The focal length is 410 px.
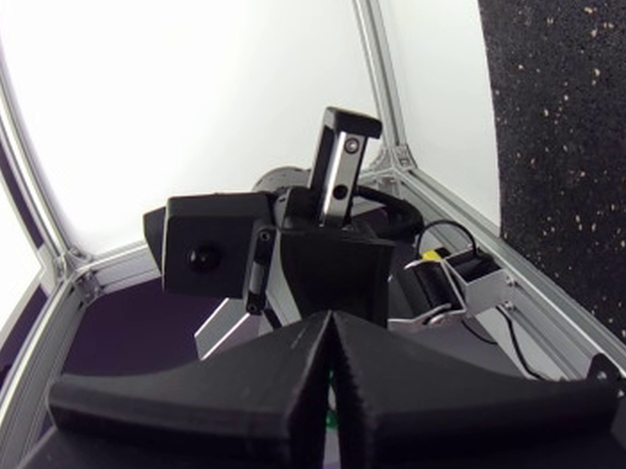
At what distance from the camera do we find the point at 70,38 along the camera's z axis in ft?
2.009

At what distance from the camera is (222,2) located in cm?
64.6

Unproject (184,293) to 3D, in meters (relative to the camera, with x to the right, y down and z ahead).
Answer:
(-0.066, 0.030, 0.199)

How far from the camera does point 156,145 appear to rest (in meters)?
0.743

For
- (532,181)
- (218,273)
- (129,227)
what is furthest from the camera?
(129,227)

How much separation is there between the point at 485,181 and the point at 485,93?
130mm

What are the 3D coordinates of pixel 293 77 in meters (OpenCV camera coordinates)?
(-0.040, -0.299, 0.734)

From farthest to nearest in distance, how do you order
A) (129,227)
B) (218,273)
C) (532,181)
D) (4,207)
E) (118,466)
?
(129,227), (4,207), (532,181), (218,273), (118,466)

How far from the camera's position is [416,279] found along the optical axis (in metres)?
0.526

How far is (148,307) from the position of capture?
1.663 metres

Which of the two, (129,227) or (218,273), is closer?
(218,273)

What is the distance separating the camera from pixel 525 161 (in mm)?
391

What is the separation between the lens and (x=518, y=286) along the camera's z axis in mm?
447

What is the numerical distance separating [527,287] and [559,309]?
61 mm

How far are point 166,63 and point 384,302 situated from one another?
2.279 feet

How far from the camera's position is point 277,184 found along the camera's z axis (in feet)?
0.829

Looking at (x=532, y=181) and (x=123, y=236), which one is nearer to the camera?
(x=532, y=181)

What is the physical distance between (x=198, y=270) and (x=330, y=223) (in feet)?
0.237

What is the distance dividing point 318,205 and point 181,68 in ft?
2.115

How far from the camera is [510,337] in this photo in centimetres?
57.2

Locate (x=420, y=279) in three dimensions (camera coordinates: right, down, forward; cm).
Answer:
(14.1, 6.0, 52.4)

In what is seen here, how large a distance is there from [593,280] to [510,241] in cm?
15.6

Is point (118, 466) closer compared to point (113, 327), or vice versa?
point (118, 466)
